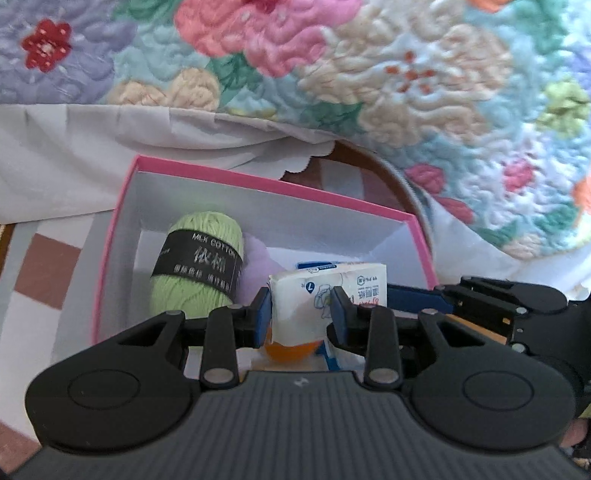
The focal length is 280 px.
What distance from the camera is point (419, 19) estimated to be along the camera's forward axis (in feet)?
0.426

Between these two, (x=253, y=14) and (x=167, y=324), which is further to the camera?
(x=253, y=14)

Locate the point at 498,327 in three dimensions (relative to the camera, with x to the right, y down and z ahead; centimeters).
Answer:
(12.0, 5.3, 12.9)

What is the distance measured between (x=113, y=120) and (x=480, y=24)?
303 millimetres

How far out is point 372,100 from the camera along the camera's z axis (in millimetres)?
204

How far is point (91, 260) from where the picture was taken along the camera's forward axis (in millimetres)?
223

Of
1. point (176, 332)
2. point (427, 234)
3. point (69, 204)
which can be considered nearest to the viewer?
point (176, 332)

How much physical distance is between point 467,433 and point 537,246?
364mm

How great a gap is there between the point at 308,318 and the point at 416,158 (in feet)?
0.632

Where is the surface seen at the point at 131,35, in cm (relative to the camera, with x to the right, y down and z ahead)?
(-13.5, -16.4, 15.3)

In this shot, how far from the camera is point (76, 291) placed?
0.202 m

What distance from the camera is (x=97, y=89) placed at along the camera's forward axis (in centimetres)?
16.7

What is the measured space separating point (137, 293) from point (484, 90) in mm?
343

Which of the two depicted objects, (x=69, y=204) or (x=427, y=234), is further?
(x=427, y=234)

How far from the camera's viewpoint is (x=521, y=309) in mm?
122

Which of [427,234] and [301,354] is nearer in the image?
[301,354]

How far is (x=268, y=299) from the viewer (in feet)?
0.436

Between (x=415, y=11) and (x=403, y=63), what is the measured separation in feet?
0.143

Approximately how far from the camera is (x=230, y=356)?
7.0cm

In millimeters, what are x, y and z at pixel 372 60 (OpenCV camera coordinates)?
(57, -132, 171)

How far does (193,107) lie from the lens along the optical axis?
22.6 centimetres

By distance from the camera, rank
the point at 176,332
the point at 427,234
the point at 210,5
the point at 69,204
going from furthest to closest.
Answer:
the point at 427,234
the point at 69,204
the point at 210,5
the point at 176,332

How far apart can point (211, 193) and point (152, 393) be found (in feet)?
0.633
